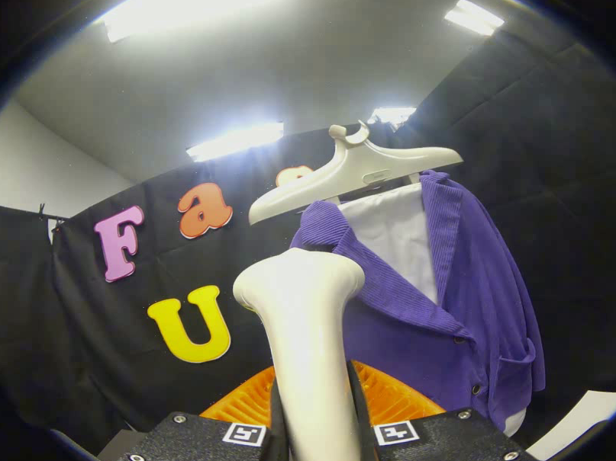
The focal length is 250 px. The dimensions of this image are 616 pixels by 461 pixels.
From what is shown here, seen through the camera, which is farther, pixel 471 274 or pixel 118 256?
pixel 118 256

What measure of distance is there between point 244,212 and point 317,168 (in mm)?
400

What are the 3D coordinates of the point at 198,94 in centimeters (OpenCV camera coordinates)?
(-99.1, -144.1, 179.4)

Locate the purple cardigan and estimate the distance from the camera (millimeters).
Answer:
(458, 315), 282 millimeters

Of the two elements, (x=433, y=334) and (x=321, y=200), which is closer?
(x=433, y=334)

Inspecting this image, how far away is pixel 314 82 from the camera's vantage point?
86.13 inches

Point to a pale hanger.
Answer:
(359, 172)

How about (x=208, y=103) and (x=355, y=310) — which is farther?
(x=208, y=103)

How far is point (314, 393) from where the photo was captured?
0.295 feet

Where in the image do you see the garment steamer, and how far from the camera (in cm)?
(306, 337), 11.9 cm

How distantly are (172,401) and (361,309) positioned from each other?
920mm

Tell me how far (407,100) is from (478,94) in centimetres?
290.7

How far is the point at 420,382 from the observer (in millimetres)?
257

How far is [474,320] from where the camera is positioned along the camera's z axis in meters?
0.280

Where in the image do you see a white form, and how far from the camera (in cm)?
(398, 235), 33.2 cm

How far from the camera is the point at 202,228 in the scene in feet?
2.984

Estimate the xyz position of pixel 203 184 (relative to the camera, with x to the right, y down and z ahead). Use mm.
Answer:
(-441, -234, 982)

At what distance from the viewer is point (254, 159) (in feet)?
3.531

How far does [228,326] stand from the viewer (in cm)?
79.7

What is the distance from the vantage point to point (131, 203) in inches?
34.62

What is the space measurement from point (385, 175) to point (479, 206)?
172mm
